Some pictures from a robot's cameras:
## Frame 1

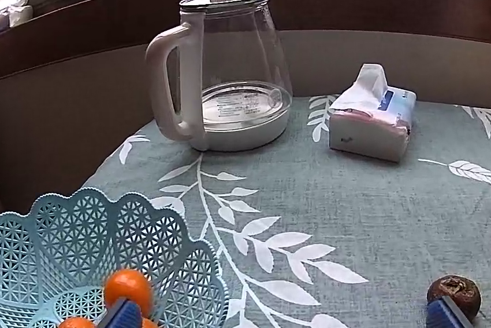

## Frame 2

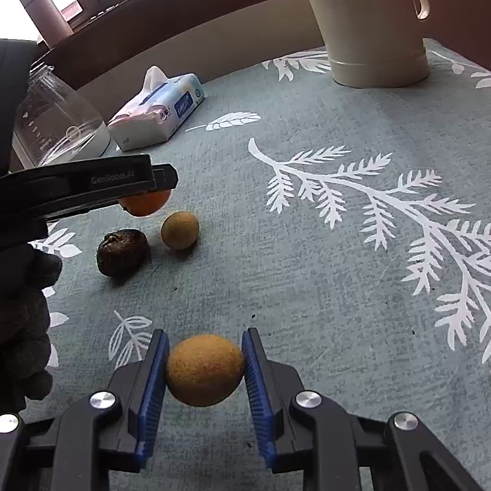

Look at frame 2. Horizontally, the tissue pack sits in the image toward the left.
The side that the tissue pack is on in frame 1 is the right.
